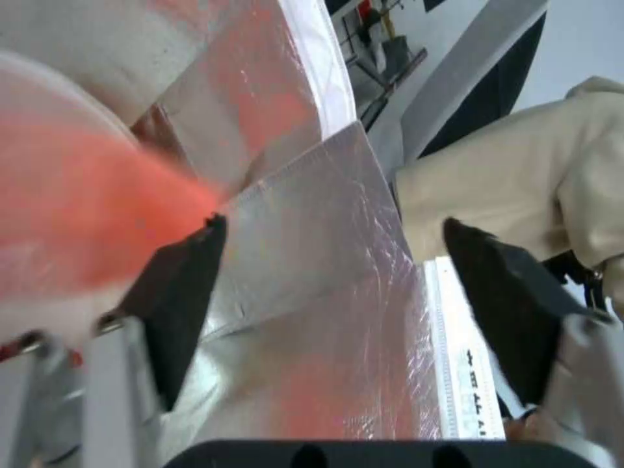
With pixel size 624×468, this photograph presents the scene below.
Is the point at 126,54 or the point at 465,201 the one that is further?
the point at 465,201

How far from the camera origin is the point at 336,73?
0.760 feet

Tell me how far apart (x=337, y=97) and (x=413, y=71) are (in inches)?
98.52

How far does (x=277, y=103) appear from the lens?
25.8 cm

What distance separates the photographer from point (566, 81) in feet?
6.559

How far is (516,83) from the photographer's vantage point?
1.371 metres

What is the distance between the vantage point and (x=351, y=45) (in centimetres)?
177.8

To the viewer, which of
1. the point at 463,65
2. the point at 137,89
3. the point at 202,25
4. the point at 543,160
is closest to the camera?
the point at 202,25

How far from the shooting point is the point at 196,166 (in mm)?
314

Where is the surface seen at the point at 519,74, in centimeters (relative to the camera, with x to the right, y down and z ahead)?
(87.6, -50.3, 134.0)

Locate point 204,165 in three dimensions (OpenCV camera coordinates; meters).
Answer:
(-0.107, -0.049, 0.309)

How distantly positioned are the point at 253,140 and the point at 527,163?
0.798 m

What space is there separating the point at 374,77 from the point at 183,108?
6.581 feet

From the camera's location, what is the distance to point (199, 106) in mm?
282

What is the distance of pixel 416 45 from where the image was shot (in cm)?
232.2

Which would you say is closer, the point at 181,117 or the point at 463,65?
the point at 181,117

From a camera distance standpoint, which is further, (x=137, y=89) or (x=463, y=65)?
(x=463, y=65)

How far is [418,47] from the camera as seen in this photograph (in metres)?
2.337

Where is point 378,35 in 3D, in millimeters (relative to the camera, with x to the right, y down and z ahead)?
(402, -918, 1962)

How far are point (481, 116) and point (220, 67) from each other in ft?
5.042

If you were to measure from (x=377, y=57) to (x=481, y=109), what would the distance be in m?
0.794

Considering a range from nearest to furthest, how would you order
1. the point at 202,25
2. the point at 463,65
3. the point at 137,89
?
the point at 202,25, the point at 137,89, the point at 463,65

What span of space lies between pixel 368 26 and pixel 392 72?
1.485 ft
